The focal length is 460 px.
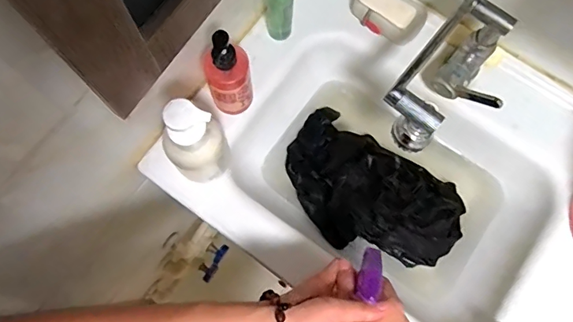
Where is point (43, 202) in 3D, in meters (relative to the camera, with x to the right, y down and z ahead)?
(-0.289, 0.048, 0.537)

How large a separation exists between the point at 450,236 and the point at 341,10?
40.5 cm

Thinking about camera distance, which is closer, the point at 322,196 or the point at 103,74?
the point at 103,74

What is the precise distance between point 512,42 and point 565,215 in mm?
261

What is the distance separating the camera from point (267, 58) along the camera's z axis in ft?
2.390

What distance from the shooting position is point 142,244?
0.992 m

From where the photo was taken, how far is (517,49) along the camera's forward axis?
701mm

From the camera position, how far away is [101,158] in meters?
0.597

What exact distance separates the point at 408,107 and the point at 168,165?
336 mm

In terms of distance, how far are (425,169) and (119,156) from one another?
48.2 centimetres

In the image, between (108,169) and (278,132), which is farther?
(278,132)

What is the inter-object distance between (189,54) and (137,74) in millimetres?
248

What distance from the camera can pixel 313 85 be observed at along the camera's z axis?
2.578 feet

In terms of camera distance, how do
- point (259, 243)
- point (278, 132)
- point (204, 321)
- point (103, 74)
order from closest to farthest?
point (103, 74) → point (204, 321) → point (259, 243) → point (278, 132)

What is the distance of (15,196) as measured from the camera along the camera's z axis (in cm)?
49.0

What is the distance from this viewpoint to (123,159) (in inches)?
25.50

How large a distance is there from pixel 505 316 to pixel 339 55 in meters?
0.457

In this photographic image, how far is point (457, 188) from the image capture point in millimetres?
769

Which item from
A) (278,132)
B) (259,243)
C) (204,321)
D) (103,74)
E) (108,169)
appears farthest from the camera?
(278,132)

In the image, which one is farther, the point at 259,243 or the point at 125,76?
the point at 259,243

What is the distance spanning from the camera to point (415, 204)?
2.364ft

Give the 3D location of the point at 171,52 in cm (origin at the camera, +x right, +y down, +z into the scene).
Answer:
(-11.3, -10.6, 43.9)

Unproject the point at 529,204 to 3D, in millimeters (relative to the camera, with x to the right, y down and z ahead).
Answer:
(363, 64, 712)
